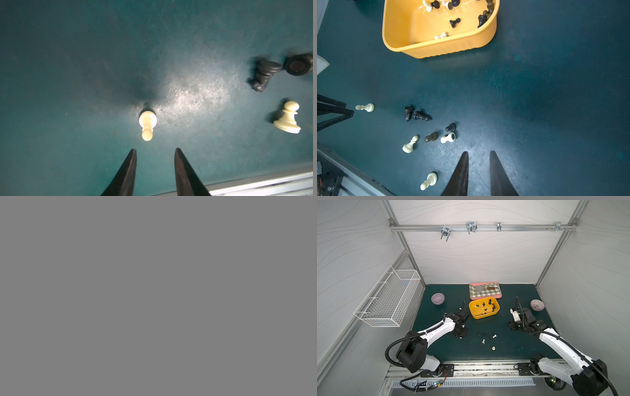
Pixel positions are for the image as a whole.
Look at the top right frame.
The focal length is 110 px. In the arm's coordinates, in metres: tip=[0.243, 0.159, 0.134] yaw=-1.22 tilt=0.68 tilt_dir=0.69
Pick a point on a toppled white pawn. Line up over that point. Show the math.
Toppled white pawn: at (365, 107)
Going straight down, the gripper lands at: (493, 135)
Gap right in the picture ≈ -0.335 m
Gap up in the picture ≈ 0.056 m
Picture right, in the arm's axes = (cos(yaw), sin(yaw)) = (cos(-1.22), sin(-1.22)) = (0.344, -0.939)
Picture up, in the arm's axes = (-sin(yaw), cos(yaw)) = (0.939, 0.344)
Move = gap right * picture right + gap up * picture up = -0.335 * (0.344, -0.939) + 0.056 * (0.939, 0.344) = (-0.063, 0.334) m
Target = tip + move = (0.243, 0.159) + (-0.063, 0.334) = (0.180, 0.493) m
Length of the move = sqrt((-0.063)^2 + 0.334^2) = 0.340 m
Lined up before moving (within 0.02 m)? 0.340 >= 0.02, so no
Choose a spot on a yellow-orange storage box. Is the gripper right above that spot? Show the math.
Yellow-orange storage box: at (445, 48)
Going straight down, the gripper lands at: (493, 135)
Gap right in the picture ≈ -0.087 m
Gap up in the picture ≈ 0.160 m
Picture right, in the arm's axes = (cos(yaw), sin(yaw)) = (cos(-1.22), sin(-1.22)) = (0.344, -0.939)
Picture up, in the arm's axes = (-sin(yaw), cos(yaw)) = (0.939, 0.344)
Move = gap right * picture right + gap up * picture up = -0.087 * (0.344, -0.939) + 0.160 * (0.939, 0.344) = (0.120, 0.137) m
Target = tip + move = (0.243, 0.159) + (0.120, 0.137) = (0.363, 0.296) m
Length of the move = sqrt(0.120^2 + 0.137^2) = 0.182 m
Lined up (within 0.02 m)? 0.182 >= 0.02, so no
